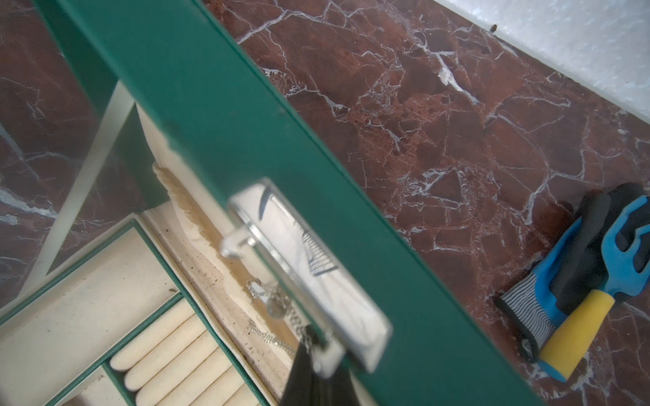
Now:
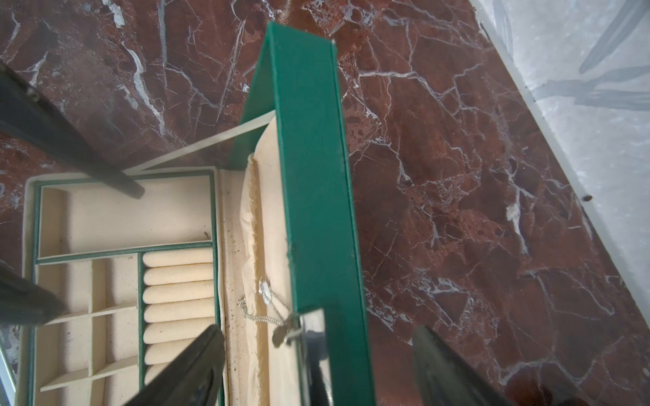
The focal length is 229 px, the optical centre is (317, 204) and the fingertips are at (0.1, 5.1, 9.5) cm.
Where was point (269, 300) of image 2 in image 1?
[268, 295]
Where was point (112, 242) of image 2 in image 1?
[66, 375]
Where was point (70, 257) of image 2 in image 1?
out of view
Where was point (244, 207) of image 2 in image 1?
[185, 226]
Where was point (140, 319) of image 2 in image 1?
out of view
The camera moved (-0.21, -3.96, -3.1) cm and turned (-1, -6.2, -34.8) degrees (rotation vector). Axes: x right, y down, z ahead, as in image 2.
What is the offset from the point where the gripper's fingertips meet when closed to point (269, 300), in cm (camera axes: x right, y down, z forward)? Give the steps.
In image 1: (268, 295)
Lens distortion: small
Without the rotation = (268, 295) rotated by (1, 6.2, 34.8) degrees = (252, 253)
Shift in y = 253 - 300 = -47 px
Pixels from centre = 253 - 204 = 49 px
Depth = (focal length * move down - pixels from centre * move ahead) / shift = (229 * (-3.96) - 49 * (-3.1)) / (-47) = (-906.84 - (-151.9)) / (-47) = -754.94 / (-47) = 16.1 cm
Right of the camera ≈ -3.4 cm
Down from the camera ≈ 6.3 cm
From the fingertips = (right, down, depth) - fingertips = (-3.4, 6.3, 16.1) - (0.1, 5.1, 9.5) = (-3.5, 1.2, 6.6) cm
Would the fingertips close on that exact spot? no
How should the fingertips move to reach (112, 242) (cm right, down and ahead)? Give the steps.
In image 1: (66, 375)
Lens distortion: small, but non-square pixels can throw off triangulation
Depth by eye ≈ 22.6 cm
Right of the camera ≈ -20.3 cm
Down from the camera ≈ 3.4 cm
From the fingertips = (right, down, depth) - fingertips = (-20.3, 3.4, 22.6) - (0.1, 5.1, 9.5) = (-20.4, -1.7, 13.1) cm
Would the fingertips close on that exact spot? no
